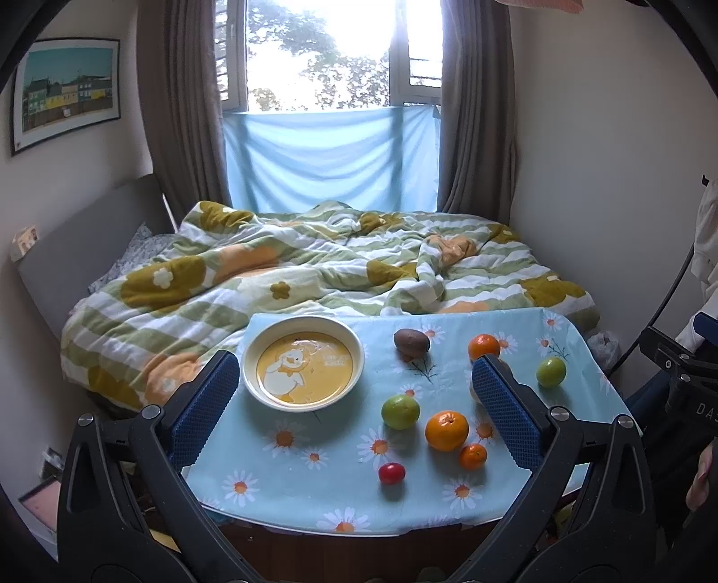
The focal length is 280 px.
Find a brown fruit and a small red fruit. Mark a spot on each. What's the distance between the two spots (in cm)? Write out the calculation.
Brown fruit: at (411, 342), depth ≈ 44.2 cm
Small red fruit: at (391, 473), depth ≈ 26.4 cm
Difference in the image plane ≈ 13.3 cm
Depth difference = 44.2 - 26.4 = 17.8 cm
Distance = sqrt(difference in the image plane^2 + depth difference^2) = sqrt(13.3^2 + 17.8^2) = 22.2 cm
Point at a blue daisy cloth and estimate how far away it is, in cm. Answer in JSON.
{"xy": [314, 489], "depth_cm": 26.5}
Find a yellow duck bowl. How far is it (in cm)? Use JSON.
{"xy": [303, 363], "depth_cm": 43.6}
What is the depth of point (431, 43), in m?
1.167
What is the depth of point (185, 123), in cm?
110.8
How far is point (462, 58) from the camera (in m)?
1.019
